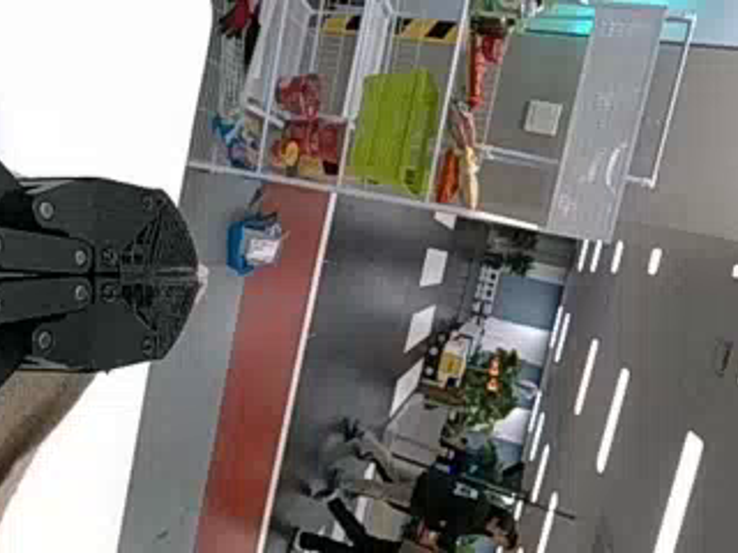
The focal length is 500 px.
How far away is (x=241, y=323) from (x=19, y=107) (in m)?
2.146

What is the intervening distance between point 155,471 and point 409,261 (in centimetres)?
411.8

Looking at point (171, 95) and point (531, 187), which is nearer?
point (171, 95)

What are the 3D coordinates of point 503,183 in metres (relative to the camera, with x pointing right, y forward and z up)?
(0.549, 2.037, 0.381)

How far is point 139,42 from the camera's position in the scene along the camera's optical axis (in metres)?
0.495

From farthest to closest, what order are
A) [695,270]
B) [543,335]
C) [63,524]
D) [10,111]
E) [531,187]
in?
[543,335]
[695,270]
[531,187]
[63,524]
[10,111]

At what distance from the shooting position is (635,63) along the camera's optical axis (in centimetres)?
146.4

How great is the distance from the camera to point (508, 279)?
1342.9 centimetres

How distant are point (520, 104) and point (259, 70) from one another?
1035 mm

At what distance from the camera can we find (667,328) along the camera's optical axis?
15.962 feet

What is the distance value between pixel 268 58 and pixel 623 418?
18.063ft

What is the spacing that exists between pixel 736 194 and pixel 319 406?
3.046 meters

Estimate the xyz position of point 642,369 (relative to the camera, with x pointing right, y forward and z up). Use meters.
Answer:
(2.960, 5.406, -1.012)

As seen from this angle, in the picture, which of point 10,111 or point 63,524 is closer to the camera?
point 10,111

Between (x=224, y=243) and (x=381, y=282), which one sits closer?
(x=224, y=243)

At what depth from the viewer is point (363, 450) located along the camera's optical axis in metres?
5.482

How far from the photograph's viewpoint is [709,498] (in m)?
3.213

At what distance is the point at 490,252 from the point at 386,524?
805.1 cm

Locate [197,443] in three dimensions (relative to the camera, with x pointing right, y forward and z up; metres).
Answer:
(-0.813, 2.351, -0.792)

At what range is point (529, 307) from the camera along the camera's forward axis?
13201mm

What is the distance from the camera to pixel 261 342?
2.751 m

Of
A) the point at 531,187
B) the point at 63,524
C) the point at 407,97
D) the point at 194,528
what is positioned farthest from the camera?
the point at 194,528

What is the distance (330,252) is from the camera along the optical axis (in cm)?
342.2
